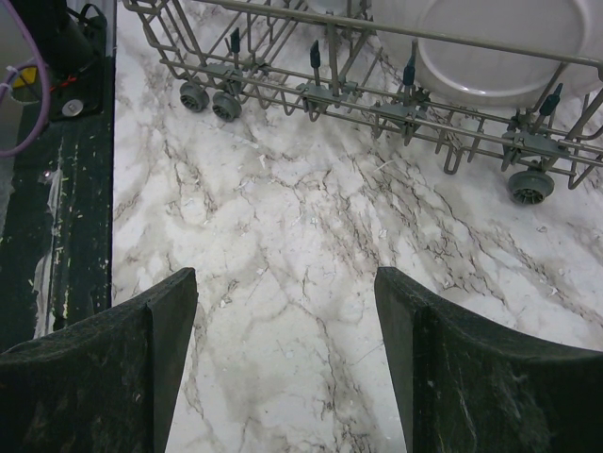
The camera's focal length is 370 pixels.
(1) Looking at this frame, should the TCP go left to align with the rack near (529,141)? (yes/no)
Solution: no
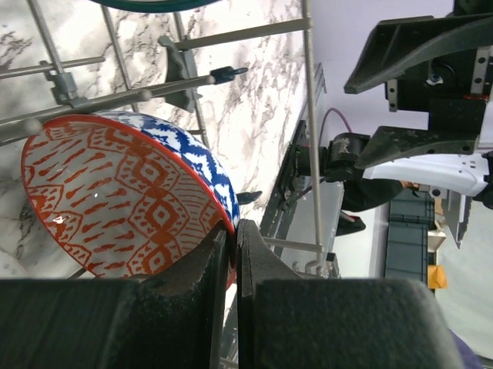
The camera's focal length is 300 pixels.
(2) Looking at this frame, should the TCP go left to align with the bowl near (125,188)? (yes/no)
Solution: yes
